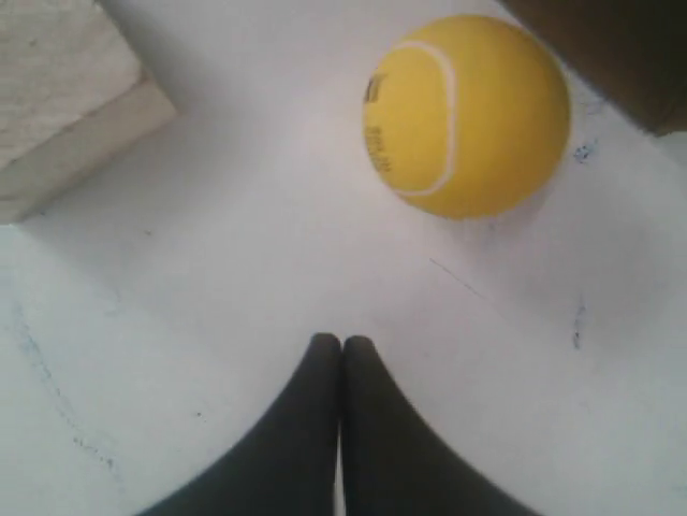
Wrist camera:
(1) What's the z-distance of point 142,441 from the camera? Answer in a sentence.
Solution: The scene depth at point 142,441 is 17.9 cm.
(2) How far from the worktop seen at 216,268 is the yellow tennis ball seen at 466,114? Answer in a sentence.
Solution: The 3D distance between the yellow tennis ball seen at 466,114 and the worktop seen at 216,268 comes to 9.9 cm.
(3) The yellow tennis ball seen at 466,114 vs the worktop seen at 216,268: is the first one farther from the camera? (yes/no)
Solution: No
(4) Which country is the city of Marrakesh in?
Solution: Morocco
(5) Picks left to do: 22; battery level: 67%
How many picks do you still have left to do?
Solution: 22 picks
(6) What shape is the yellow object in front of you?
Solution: It is round, like a sphere.
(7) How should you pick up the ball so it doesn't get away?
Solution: I should centre my fingers around its middle and close them gently so it doesn't roll off.
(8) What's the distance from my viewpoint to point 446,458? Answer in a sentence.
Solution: By my estimate, point 446,458 is 7.3 cm from the camera.
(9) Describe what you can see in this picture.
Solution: A yellow ball with a white curved line sits on a scuffed white surface, with a pale wooden-looking block at the upper left, a brown object at the upper right and my dark gripper fingers at the bottom.
